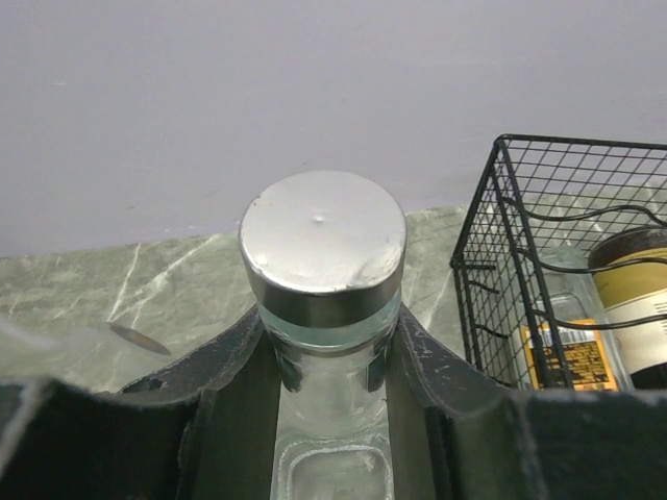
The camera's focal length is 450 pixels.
In this image, which is closer: the point at (92, 74) or the point at (190, 404)? Answer in a sentence. -> The closer one is the point at (190, 404).
Estimate the real-world distance between the point at (189, 219) and the point at (585, 93). Tell me briefly. -> roughly 35.3 cm
How far away does the point at (101, 121) sit from the point where this was shot? Answer in a sentence. -> That's 31.9 cm.
From where this photo was taken, how far away is the point at (585, 93)? Tell me briefly. -> Somewhere near 36.1 cm.
